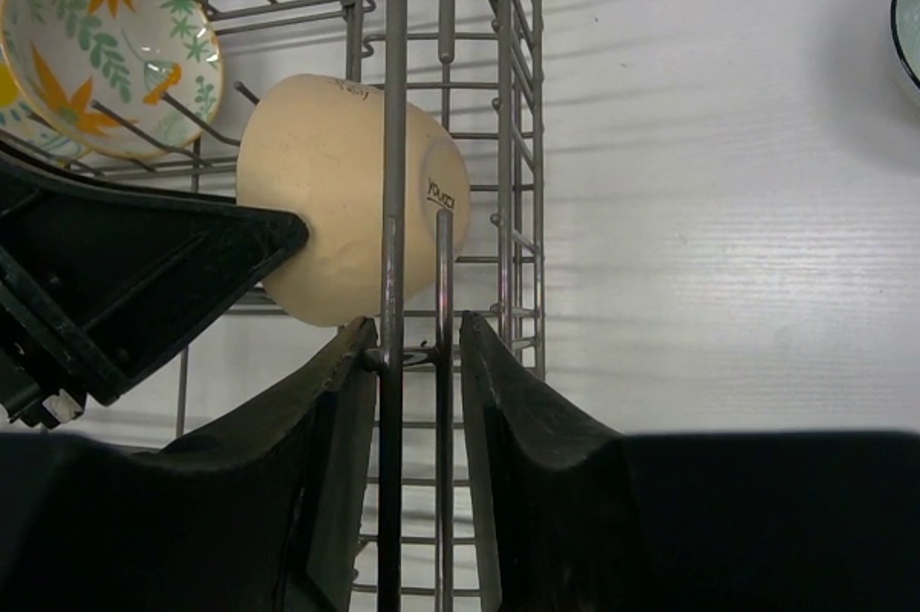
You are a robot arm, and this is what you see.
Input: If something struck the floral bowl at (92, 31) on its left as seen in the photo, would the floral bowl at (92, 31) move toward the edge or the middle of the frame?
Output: The middle
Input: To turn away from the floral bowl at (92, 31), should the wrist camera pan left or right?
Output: Right
